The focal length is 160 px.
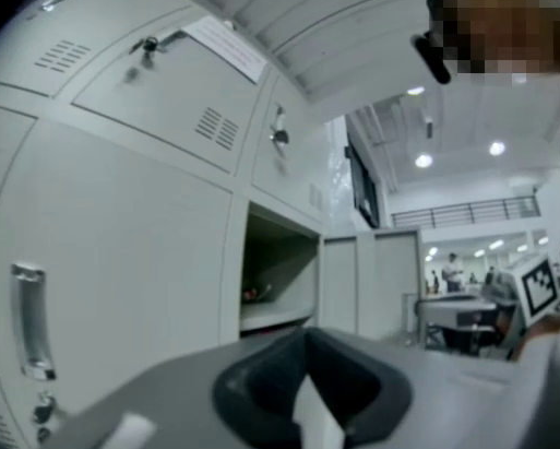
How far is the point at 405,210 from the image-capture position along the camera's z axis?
16.241 feet

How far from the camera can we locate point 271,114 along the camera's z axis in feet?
1.199

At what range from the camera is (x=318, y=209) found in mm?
445

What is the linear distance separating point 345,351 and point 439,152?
6.453m

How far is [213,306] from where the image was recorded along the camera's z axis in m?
0.198

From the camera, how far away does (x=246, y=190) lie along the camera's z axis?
0.278 meters

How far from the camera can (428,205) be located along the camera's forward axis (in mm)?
4440

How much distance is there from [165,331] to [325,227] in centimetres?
42.4

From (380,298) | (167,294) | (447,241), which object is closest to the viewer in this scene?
(167,294)

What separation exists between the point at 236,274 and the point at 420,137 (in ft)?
18.770

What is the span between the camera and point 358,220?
118.5 centimetres

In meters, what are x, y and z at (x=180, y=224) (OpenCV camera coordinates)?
(-0.123, -0.002, 0.193)

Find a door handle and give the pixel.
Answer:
(28, 318)

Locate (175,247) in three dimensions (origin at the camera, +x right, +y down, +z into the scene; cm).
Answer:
(-12.6, 2.4, 18.3)

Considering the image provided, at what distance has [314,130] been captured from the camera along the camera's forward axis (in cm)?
52.9

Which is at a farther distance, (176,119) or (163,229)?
(176,119)

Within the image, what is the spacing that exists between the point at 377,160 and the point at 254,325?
5578 millimetres

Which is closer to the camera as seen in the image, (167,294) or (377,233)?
(167,294)
